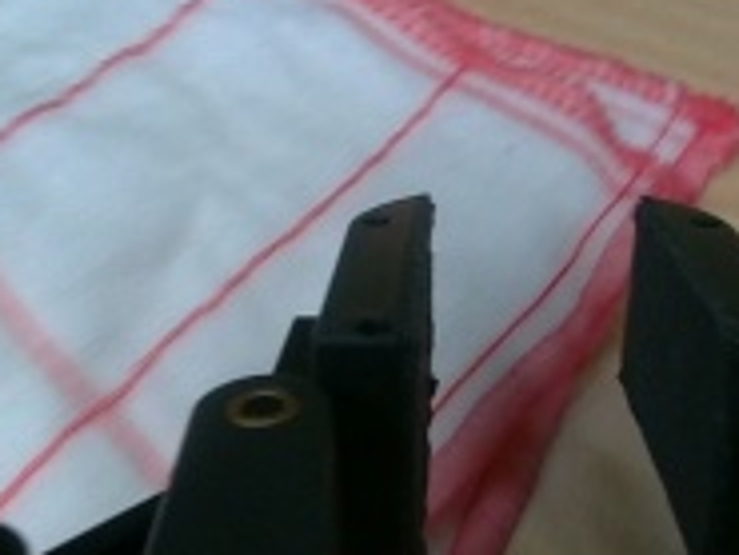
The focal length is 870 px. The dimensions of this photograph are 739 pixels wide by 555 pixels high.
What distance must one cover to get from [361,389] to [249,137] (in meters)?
0.081

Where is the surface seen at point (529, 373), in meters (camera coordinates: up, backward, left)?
(-0.014, -0.131, -0.025)

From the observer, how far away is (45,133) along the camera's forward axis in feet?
0.502

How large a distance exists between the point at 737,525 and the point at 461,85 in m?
0.096

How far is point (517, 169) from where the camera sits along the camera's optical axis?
0.141m

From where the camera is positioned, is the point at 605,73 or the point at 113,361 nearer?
the point at 113,361

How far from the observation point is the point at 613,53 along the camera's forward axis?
165 mm

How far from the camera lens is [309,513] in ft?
0.207

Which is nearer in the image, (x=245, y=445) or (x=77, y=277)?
(x=245, y=445)

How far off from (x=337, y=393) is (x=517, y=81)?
94mm

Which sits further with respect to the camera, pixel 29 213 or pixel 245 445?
pixel 29 213

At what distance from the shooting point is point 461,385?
0.130 m

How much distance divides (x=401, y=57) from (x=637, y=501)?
0.085 metres

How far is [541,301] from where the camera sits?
0.134 metres

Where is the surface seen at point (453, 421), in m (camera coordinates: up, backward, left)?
(-0.021, -0.128, -0.013)

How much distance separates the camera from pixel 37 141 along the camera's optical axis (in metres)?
0.152

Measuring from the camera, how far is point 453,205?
140 mm

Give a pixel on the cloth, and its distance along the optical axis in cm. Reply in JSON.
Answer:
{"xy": [57, 253], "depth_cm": 14.2}
